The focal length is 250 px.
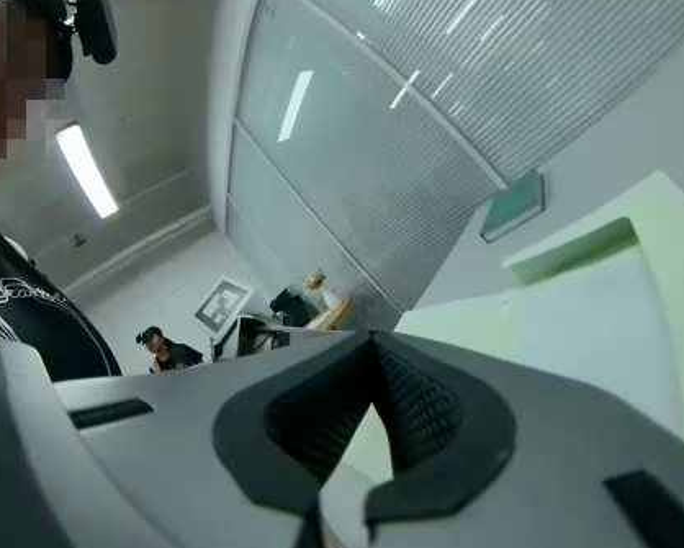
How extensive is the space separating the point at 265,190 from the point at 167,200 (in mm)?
2139

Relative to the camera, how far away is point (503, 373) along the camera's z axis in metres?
0.069

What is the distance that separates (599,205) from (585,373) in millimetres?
293

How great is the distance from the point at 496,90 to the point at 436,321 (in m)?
0.739

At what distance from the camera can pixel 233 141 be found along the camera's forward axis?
1821 millimetres

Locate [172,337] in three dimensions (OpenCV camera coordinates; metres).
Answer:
(-2.193, 0.904, 3.044)

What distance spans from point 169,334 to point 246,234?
5.641 ft

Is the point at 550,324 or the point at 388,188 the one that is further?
the point at 388,188

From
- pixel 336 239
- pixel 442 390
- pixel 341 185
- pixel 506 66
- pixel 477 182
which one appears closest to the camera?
pixel 442 390

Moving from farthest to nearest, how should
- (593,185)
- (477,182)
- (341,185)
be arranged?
1. (341,185)
2. (477,182)
3. (593,185)

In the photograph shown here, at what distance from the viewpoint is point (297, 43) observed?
88.7 cm

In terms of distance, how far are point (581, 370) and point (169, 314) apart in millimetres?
3871

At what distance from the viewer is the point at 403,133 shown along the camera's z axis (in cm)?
87.8

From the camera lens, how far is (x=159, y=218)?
319.7 centimetres

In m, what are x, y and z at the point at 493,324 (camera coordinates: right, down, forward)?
(0.212, 0.082, 0.321)

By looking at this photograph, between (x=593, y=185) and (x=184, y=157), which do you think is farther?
(x=184, y=157)

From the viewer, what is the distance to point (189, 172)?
2870 millimetres

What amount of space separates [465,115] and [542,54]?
32.8 centimetres

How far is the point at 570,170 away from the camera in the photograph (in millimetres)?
396

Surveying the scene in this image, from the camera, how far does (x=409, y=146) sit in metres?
0.900

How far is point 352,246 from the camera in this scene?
1.602 meters

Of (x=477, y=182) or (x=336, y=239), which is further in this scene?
(x=336, y=239)

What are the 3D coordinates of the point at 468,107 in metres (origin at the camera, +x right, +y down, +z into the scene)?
(0.428, -0.557, 0.640)
